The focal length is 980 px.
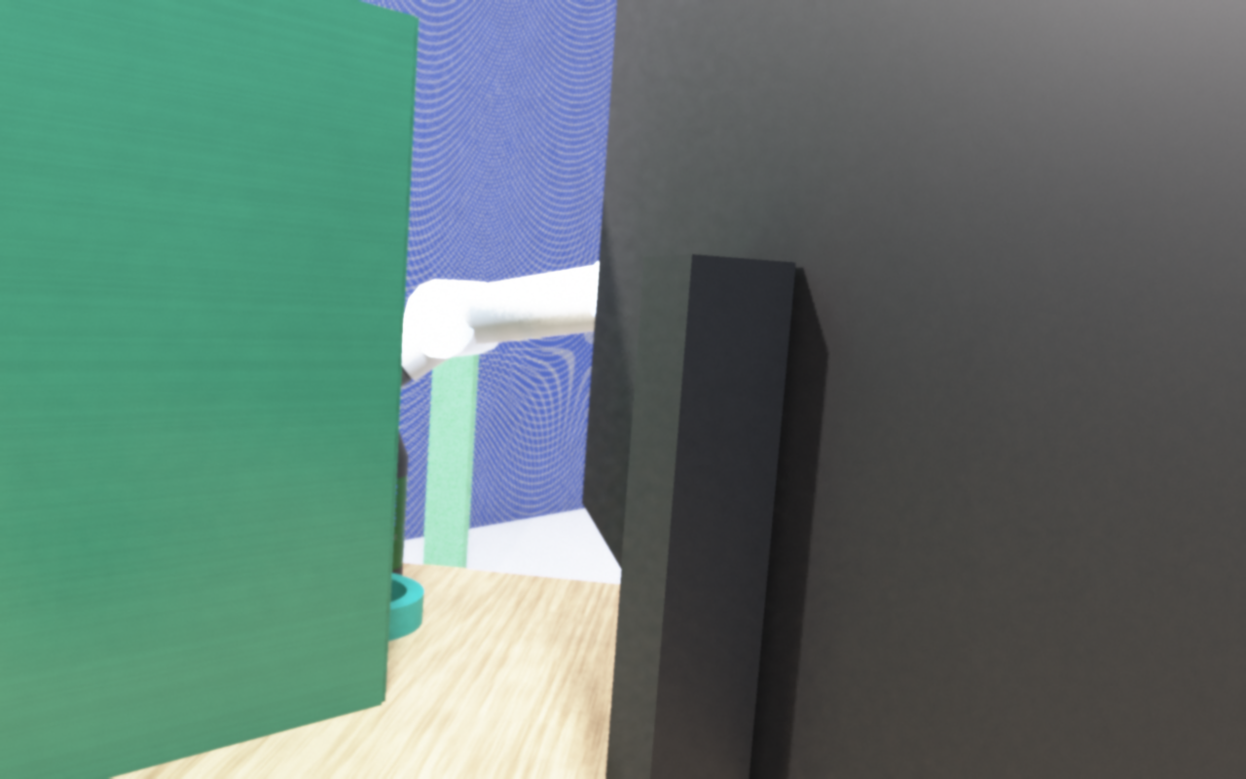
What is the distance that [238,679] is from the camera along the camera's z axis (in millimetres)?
548

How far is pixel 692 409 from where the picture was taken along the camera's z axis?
0.753 feet

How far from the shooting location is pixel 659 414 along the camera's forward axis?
9.81 inches

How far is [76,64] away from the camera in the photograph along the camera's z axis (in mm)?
455

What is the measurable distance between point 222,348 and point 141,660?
16.7 cm

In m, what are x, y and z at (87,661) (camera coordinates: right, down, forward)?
(-0.268, 0.136, 0.492)

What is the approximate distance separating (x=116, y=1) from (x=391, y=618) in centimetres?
43.8

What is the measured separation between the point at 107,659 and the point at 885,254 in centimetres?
46.9

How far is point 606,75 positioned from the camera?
14.733 feet

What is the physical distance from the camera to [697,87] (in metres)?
0.337

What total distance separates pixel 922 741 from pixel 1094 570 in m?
0.054

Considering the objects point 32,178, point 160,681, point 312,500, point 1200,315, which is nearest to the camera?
point 1200,315

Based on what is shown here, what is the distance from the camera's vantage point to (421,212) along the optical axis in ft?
12.567

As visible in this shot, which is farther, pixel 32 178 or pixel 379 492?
pixel 379 492

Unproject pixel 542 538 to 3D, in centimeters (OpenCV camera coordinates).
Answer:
(-33.8, 62.9, 414.9)

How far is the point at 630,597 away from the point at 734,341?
85 mm

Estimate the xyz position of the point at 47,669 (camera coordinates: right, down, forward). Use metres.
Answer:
(-0.281, 0.136, 0.480)

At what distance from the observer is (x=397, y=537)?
83.9cm

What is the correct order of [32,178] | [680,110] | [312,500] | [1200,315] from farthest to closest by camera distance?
[312,500], [32,178], [680,110], [1200,315]

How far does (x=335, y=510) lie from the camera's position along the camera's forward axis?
22.63 inches

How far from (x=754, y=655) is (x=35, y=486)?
38.5 cm

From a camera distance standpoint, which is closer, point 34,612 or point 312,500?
point 34,612

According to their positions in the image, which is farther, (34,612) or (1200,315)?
(34,612)
